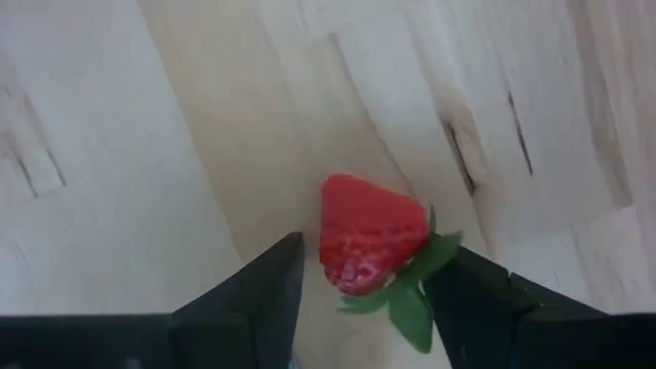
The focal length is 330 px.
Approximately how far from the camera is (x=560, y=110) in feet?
0.36

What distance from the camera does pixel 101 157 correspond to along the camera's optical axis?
4.24 inches

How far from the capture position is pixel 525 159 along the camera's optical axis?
11.1cm

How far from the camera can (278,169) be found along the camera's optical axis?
0.11 metres

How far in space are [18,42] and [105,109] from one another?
3.2 cm

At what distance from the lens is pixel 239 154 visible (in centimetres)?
10.9

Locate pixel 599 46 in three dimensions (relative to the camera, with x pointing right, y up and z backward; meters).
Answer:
(0.088, 0.046, -0.107)

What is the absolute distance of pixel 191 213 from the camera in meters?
0.11

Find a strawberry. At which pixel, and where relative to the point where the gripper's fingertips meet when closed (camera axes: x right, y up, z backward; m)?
(370, 236), offset (0.000, 0.005, 0.019)

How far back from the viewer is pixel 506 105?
10.9cm

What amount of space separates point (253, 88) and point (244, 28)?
0.062 feet

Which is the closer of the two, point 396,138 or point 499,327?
point 499,327

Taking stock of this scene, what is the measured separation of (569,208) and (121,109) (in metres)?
0.15

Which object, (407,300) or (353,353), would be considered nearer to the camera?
(407,300)

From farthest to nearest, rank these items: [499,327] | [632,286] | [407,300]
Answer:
[632,286] > [407,300] > [499,327]

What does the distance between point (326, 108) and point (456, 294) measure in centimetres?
6.7

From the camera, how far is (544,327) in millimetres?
51

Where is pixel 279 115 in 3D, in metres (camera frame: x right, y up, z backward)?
(-0.016, 0.023, -0.108)
